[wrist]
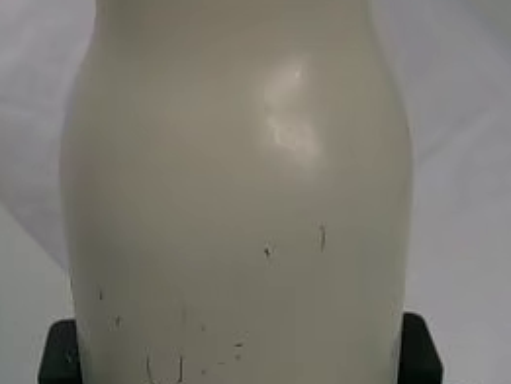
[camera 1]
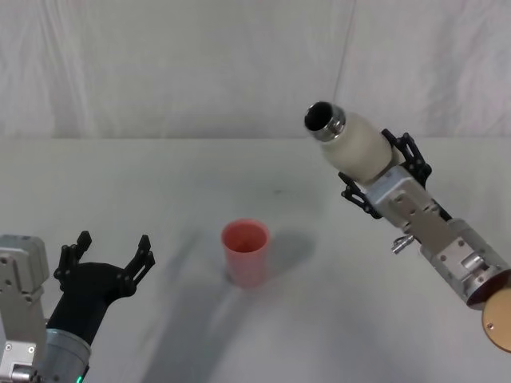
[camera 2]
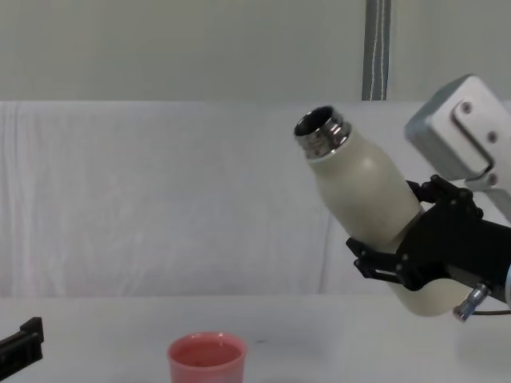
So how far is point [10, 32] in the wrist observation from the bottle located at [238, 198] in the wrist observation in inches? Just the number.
20.2

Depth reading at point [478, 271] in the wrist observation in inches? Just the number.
21.0

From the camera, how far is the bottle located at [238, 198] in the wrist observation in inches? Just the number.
4.8

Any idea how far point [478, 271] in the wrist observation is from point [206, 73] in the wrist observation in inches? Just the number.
17.6

